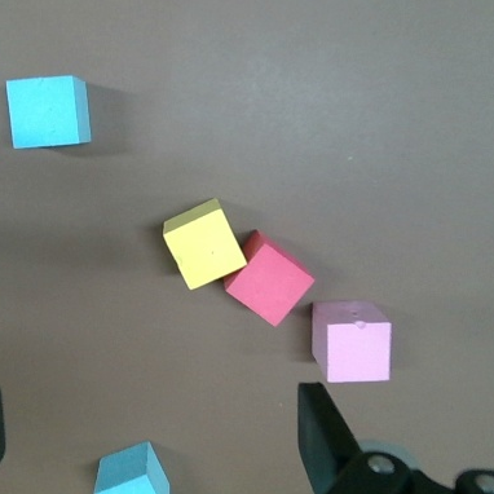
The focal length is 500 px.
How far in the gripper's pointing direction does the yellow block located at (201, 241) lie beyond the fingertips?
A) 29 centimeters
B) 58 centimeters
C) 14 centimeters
A
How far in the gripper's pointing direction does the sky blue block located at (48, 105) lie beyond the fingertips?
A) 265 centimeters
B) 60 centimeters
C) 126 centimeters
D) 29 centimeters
D
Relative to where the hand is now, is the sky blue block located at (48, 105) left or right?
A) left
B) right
A
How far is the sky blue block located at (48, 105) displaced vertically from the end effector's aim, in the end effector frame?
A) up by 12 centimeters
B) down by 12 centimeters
A
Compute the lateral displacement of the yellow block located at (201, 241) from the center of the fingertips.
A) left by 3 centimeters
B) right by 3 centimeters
B
